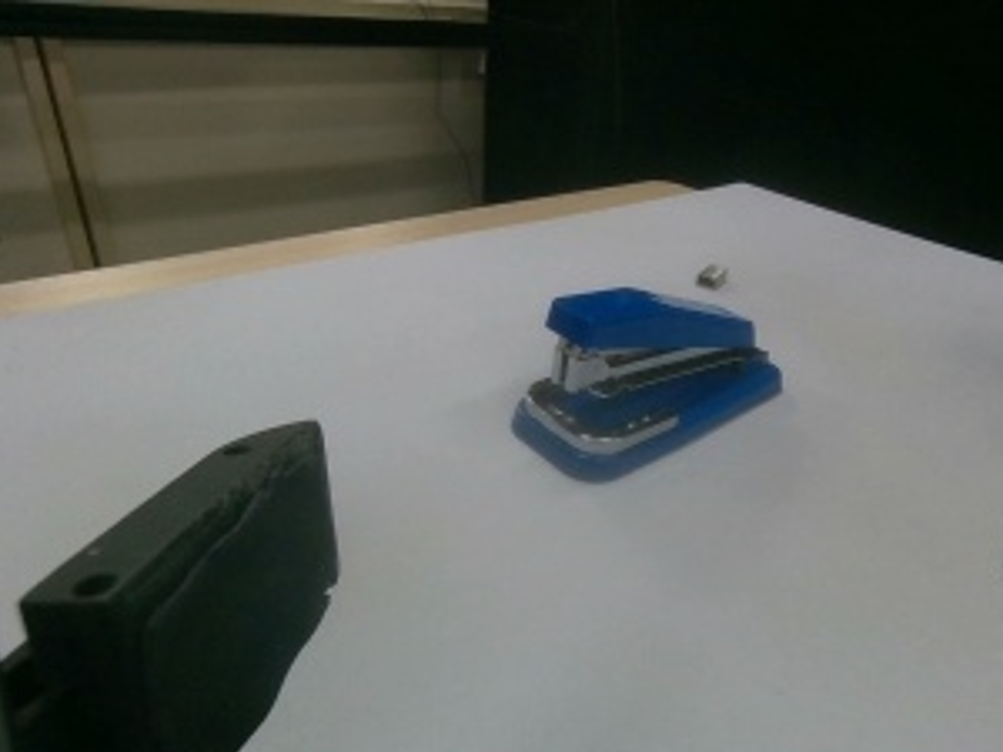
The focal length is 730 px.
How wide is the blue stapler at (x=663, y=372) from the gripper's point of view? Use inches. 2.8 inches.
How much does the blue stapler at (x=663, y=372) measure along its longest side? Use inches. 4.2 inches.
